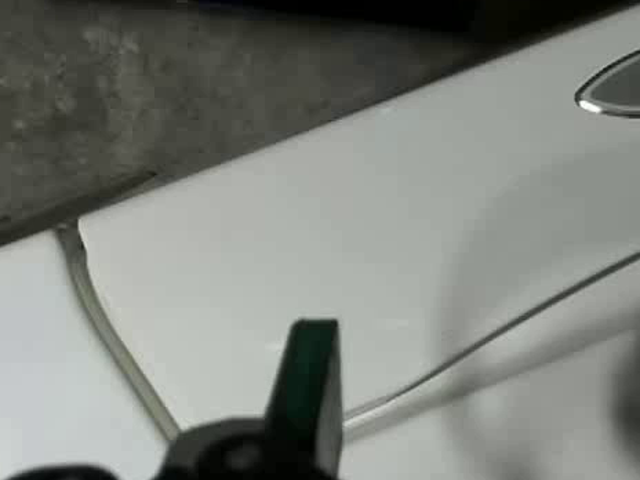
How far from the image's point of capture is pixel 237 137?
4.034 feet

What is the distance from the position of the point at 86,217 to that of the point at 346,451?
15.5 centimetres

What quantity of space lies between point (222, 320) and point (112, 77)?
84.6 cm

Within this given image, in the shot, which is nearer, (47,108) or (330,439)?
(330,439)

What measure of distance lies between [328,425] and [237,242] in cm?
30.5

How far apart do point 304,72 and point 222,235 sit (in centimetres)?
80.4

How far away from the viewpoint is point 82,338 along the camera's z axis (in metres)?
0.437

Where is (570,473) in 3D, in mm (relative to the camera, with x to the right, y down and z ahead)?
(110, 103, 435)

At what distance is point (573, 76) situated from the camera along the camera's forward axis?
0.434m

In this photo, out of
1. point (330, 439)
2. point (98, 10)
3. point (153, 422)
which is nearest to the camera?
point (330, 439)

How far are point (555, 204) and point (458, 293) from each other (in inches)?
2.25

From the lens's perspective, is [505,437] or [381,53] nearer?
[505,437]

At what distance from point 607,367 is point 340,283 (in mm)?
122

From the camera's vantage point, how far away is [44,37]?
1.222m

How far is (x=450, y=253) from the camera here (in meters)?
0.433

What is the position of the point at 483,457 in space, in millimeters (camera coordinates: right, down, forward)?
(71, 94, 435)

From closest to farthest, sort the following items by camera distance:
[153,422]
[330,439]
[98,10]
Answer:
1. [330,439]
2. [153,422]
3. [98,10]

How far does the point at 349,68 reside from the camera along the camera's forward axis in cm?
122.1

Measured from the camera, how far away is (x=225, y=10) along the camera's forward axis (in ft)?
3.966

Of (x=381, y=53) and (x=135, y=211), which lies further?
(x=381, y=53)

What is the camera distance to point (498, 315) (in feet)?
1.410

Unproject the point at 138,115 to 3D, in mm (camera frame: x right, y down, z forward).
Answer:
(-212, -148, 1228)

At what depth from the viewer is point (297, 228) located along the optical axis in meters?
0.440
